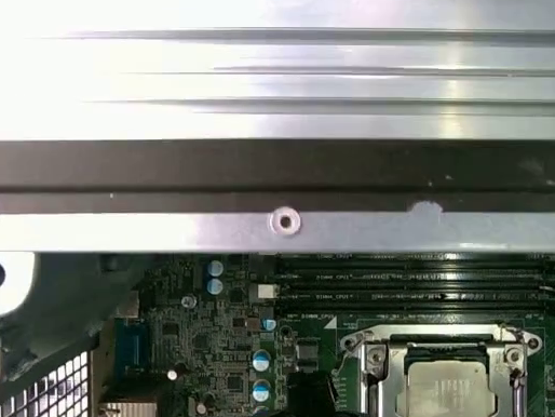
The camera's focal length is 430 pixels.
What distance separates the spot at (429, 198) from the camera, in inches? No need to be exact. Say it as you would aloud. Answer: three inches
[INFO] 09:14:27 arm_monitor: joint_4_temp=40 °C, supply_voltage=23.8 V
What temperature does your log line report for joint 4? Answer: 40 °C
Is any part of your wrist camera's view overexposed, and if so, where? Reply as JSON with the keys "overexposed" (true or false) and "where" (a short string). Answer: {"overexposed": true, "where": "upper left"}
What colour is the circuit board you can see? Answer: Dark green
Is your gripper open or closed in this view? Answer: I can't tell whether my gripper is open or closed from this view.
